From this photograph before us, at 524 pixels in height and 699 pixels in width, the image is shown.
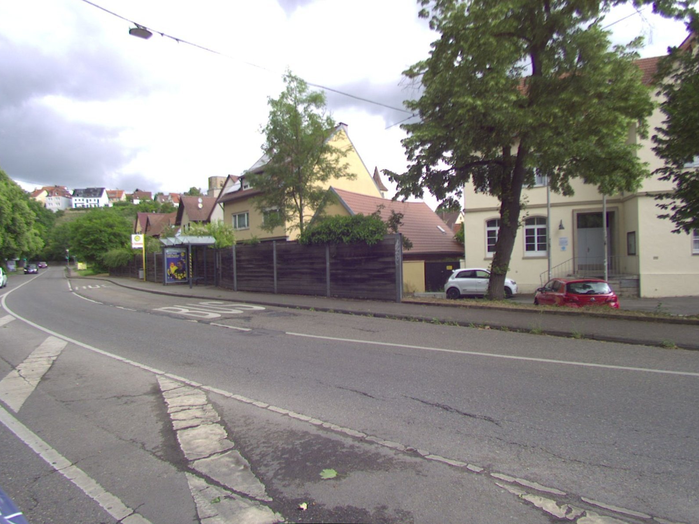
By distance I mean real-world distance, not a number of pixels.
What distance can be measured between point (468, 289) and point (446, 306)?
11.0 metres

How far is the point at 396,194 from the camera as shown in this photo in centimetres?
1481

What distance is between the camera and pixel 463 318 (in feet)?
33.4

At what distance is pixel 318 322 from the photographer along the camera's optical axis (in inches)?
428

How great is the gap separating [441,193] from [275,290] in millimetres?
7341

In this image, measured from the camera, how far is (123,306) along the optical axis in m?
16.3

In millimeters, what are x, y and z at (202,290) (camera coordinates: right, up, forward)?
(-7313, -1382, 21293)

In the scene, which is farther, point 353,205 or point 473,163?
point 353,205

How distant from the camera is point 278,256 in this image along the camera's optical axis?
17.3 meters

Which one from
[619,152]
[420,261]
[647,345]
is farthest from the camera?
[420,261]

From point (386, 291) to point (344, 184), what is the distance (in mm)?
25250

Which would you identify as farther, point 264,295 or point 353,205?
point 353,205

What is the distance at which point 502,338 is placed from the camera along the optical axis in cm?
831

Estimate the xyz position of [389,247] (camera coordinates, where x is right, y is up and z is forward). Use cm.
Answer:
(121, 43, 1358)

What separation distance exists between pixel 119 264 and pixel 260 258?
28.7 metres

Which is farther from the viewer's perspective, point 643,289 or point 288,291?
point 643,289

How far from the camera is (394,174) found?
597 inches

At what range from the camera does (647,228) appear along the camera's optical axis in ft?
66.8

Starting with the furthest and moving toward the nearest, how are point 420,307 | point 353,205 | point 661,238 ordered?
1. point 353,205
2. point 661,238
3. point 420,307

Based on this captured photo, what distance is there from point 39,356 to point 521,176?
12878mm

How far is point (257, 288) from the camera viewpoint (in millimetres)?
18287

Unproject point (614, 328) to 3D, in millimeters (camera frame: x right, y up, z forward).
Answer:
(4909, -1195, 8411)

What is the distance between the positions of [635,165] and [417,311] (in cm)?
756
